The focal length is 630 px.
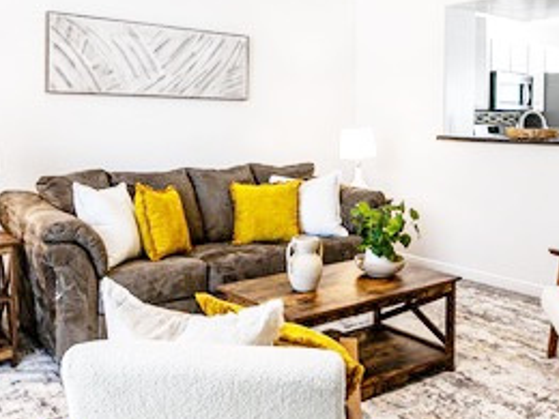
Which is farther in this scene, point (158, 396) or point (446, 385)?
point (446, 385)

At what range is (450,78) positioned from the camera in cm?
500

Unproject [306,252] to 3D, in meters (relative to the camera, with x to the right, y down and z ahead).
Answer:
(0.13, 0.19, 2.90)

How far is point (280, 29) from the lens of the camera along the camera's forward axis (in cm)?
513

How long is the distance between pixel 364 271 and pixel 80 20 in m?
2.48

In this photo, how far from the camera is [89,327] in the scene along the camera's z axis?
3.09m

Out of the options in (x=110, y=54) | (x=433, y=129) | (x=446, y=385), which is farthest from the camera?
(x=433, y=129)

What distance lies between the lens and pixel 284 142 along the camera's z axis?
5.28 m

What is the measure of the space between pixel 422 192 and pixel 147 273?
2.75m

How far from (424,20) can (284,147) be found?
156 cm

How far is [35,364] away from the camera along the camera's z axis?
3.28m

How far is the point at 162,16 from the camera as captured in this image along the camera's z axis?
176 inches

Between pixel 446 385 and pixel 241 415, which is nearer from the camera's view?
pixel 241 415

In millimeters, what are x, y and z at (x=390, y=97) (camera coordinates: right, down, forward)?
(976, -991, 5448)

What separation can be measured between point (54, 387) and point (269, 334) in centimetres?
190

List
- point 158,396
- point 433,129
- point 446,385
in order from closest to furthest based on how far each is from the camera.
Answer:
point 158,396 → point 446,385 → point 433,129

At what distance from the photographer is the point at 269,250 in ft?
12.7

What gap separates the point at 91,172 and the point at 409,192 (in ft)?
8.86

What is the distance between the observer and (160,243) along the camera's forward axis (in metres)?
3.57

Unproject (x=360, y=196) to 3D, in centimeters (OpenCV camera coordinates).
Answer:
(58, -10, 448)

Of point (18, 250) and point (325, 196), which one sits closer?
point (18, 250)

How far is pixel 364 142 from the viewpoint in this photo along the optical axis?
16.2 feet

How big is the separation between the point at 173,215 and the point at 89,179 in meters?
0.58
